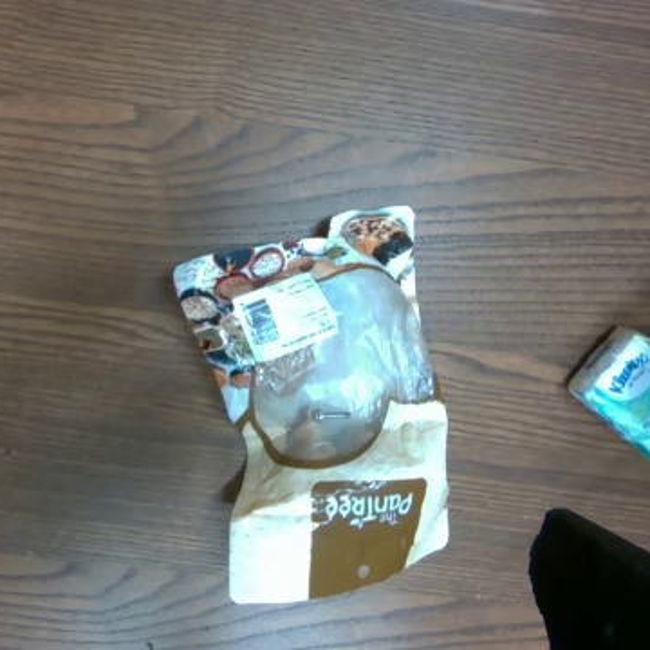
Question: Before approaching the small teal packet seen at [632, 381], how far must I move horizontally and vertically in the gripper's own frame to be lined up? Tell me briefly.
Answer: You'd move 0.226 m right and 0.110 m down.

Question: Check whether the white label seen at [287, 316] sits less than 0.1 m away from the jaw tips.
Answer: nope

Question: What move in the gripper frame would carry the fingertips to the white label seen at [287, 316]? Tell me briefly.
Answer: You'd move 0.019 m right, 0.063 m down and 0.216 m forward.

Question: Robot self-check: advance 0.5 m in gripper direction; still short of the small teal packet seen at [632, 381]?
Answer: nope

